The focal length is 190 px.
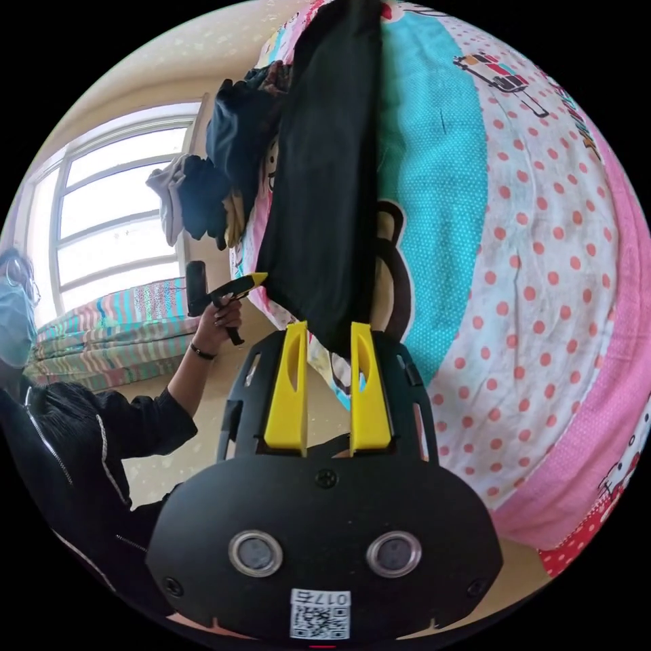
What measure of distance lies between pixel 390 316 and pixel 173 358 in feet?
4.656

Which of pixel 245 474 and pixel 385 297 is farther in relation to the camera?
pixel 385 297

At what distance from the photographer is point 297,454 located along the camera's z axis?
58 millimetres

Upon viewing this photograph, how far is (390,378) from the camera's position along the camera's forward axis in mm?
82

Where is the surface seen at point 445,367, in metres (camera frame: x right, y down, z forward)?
(0.080, 0.023, 0.112)

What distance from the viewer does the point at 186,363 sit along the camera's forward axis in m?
0.339

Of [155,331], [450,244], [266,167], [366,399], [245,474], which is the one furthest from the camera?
[155,331]

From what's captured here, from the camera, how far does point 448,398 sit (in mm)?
108

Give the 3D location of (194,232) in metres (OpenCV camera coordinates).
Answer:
(-0.421, -0.318, 0.470)

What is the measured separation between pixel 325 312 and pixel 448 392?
0.139 meters

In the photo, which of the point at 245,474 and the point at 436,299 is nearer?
the point at 245,474

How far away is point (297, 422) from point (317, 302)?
0.540 ft

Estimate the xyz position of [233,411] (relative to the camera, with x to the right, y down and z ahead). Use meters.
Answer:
(-0.038, 0.032, 0.069)

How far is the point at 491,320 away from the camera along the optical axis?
0.086m

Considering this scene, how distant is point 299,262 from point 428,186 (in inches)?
7.05

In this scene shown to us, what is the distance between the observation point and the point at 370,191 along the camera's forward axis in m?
0.131

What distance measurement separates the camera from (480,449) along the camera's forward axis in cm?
8.3

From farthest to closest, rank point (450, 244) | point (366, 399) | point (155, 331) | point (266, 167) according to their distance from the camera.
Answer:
point (155, 331) > point (266, 167) > point (450, 244) > point (366, 399)

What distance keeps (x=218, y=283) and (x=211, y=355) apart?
0.985m

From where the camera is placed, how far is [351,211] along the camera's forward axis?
0.139 metres

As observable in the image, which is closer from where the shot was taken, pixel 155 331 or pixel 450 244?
pixel 450 244

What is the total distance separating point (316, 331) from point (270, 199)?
32.3 cm

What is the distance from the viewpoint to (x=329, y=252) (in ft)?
0.605
